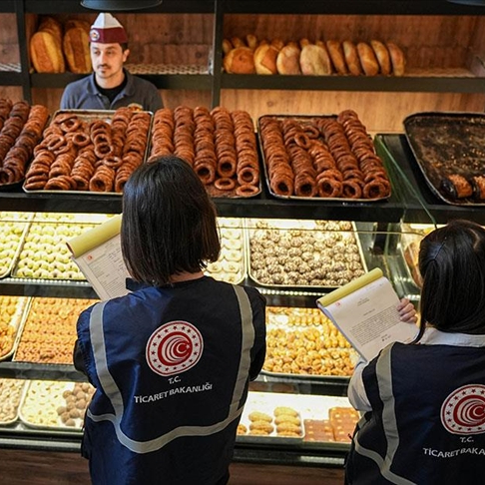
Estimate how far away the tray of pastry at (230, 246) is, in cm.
294.7
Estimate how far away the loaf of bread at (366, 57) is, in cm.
476.2
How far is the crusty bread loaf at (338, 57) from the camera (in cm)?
480.1
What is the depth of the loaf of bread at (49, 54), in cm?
493.0
